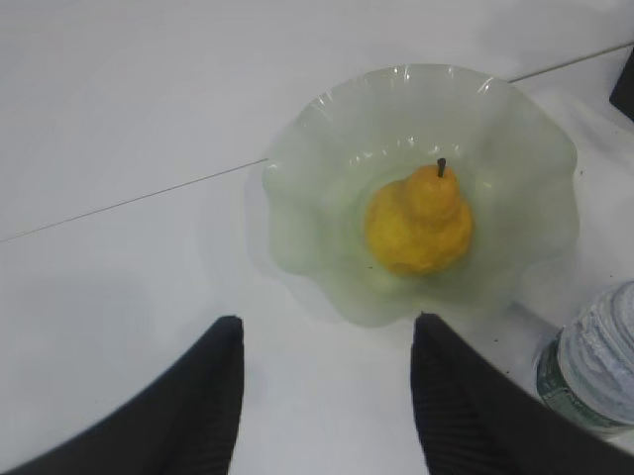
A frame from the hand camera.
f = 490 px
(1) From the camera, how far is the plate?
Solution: About 0.380 meters from the camera.
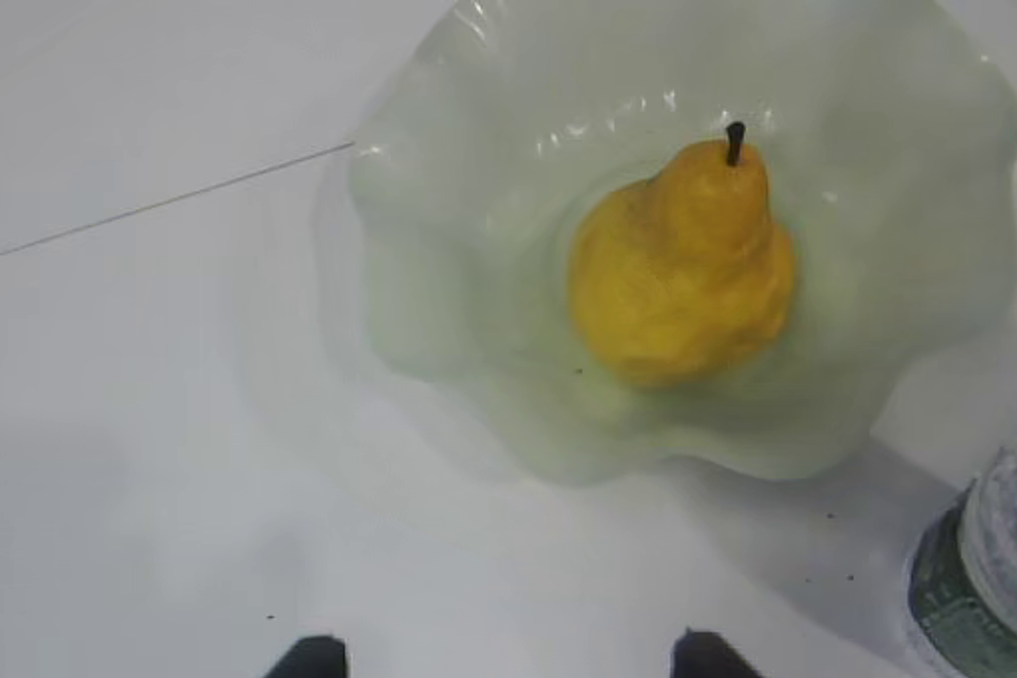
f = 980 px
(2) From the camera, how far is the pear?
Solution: About 0.299 meters from the camera.
